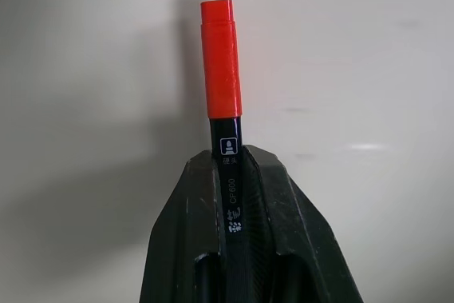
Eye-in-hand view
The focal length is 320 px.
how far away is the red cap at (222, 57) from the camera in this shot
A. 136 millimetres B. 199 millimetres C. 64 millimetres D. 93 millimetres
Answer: D
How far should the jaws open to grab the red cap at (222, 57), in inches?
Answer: 0.4 inches.
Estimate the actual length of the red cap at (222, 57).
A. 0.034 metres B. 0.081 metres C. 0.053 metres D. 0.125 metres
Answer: A
